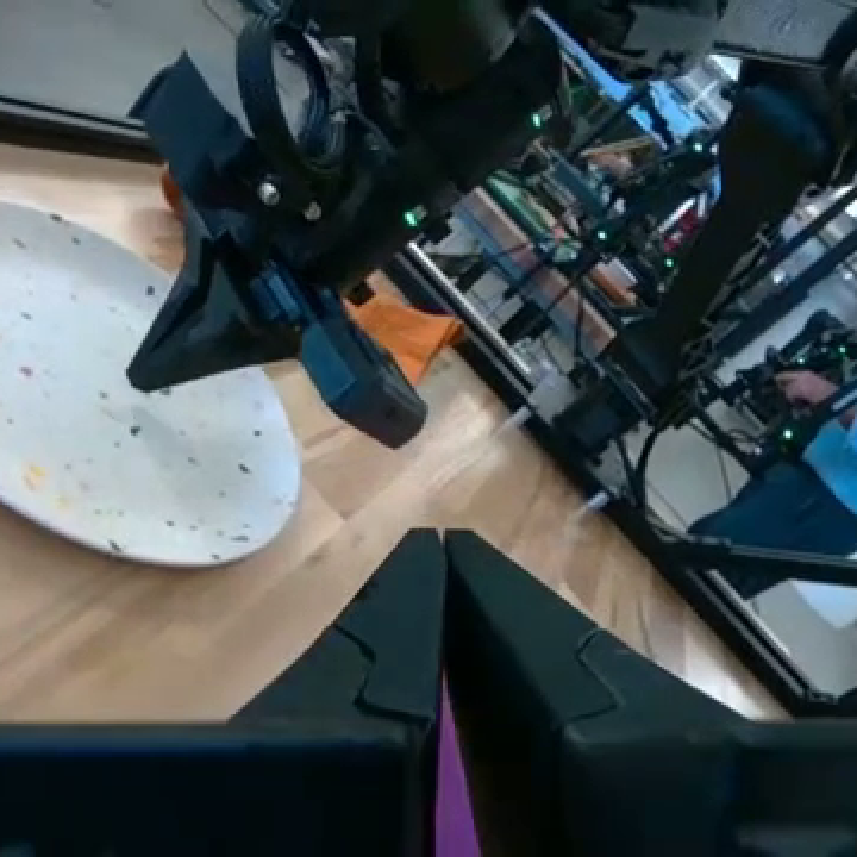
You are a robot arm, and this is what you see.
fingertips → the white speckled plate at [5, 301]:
27.8 cm
